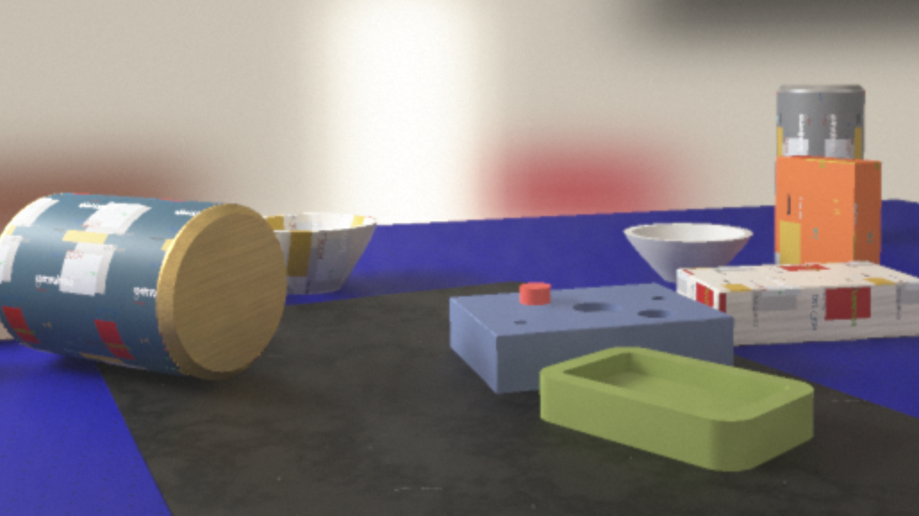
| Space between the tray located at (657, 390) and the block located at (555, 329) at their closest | 0.7 cm |
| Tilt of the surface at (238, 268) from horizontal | 90° |
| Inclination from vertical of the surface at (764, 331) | 0° |
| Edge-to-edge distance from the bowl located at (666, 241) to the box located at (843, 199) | 1.6 cm |
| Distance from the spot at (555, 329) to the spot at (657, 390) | 5.3 cm |
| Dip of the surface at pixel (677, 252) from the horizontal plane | 52° |
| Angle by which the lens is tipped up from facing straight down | 80° |
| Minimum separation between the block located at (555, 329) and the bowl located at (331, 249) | 13.9 cm |
